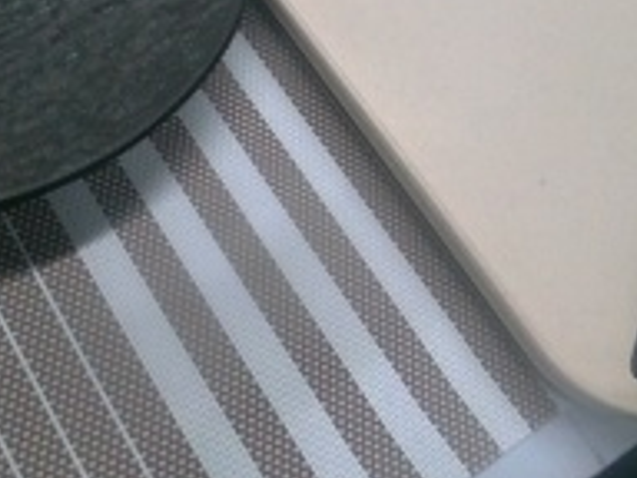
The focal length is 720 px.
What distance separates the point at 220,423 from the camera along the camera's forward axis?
0.17 meters

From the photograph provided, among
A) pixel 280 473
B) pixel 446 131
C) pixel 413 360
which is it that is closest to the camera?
pixel 280 473

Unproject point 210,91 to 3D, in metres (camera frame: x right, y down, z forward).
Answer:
(-0.032, -0.043, 0.214)

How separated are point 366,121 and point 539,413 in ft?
0.31

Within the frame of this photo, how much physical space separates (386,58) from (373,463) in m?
0.13

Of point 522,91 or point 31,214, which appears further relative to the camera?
point 522,91

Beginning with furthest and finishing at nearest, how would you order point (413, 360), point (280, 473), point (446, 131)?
1. point (446, 131)
2. point (413, 360)
3. point (280, 473)

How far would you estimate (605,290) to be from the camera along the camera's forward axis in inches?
8.53

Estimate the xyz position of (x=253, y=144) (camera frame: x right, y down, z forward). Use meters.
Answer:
(-0.019, -0.027, 0.209)

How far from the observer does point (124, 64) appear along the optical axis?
188 mm

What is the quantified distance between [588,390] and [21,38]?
17.5cm

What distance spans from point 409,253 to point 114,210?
0.269ft

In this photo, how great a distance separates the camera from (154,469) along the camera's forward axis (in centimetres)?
16.0

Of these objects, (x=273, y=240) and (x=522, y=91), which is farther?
(x=522, y=91)

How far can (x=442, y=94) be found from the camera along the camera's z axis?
0.23 meters

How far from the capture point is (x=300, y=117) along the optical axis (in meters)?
0.22

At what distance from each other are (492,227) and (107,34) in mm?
120

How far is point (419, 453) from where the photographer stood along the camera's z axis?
0.590ft

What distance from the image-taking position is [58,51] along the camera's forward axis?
0.614 ft

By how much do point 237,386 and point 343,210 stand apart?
0.06 metres

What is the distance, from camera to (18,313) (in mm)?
169

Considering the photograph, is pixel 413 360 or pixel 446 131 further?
pixel 446 131

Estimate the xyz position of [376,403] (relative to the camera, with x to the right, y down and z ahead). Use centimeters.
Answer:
(1.4, 4.2, 18.3)
